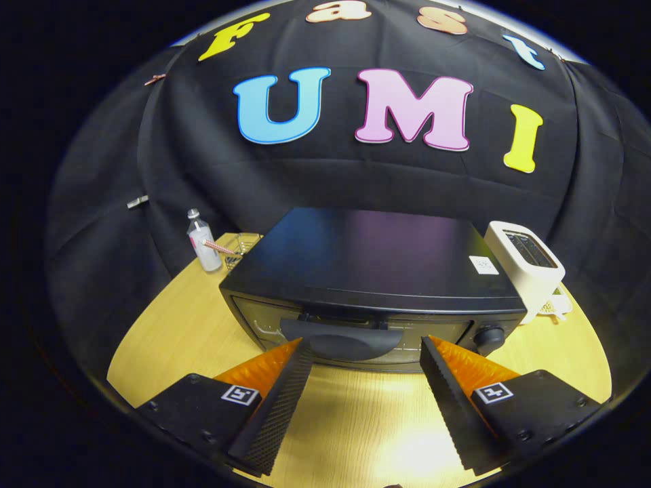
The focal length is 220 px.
<question>What's the 3D distance the black toaster oven @ x=372, y=261 to the round wooden table @ x=182, y=318? Answer in a sentence.</question>
<answer>Measured point to point, the black toaster oven @ x=372, y=261 and the round wooden table @ x=182, y=318 are 44cm apart.</answer>
<question>What's the 3D distance the point at x=289, y=313 to the white slot toaster @ x=527, y=266? Answer in a sentence.</question>
<answer>Measured point to point, the point at x=289, y=313 and the white slot toaster @ x=527, y=266 are 35cm apart.</answer>
<question>What's the 3D distance the point at x=307, y=201 to the point at x=454, y=360? Answer in a sentence.</question>
<answer>Measured point to point, the point at x=307, y=201 and the point at x=454, y=360 are 70cm apart.</answer>
<question>What's the 3D distance the point at x=476, y=374 to the dark knob @ x=489, y=337? Answer in a sentence.</question>
<answer>Measured point to point, the point at x=476, y=374 and the dark knob @ x=489, y=337 are 12cm apart.</answer>
